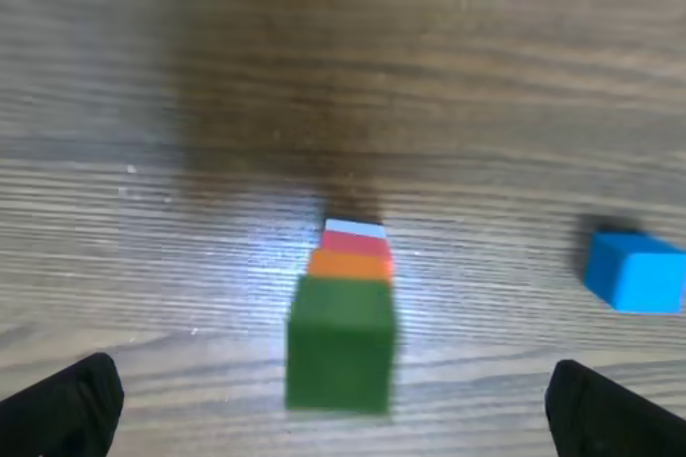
(1) Work out how far the blue cube at 638,271 is from the camera's viewpoint. (Unit: centimeters)
Solution: about 17 cm
(2) What's the camera depth reading for the green cube at 337,343, in centimeters?
Solution: about 11 cm
(3) Is the green cube at 337,343 small enough across to fit a 5 cm opening?
Solution: yes
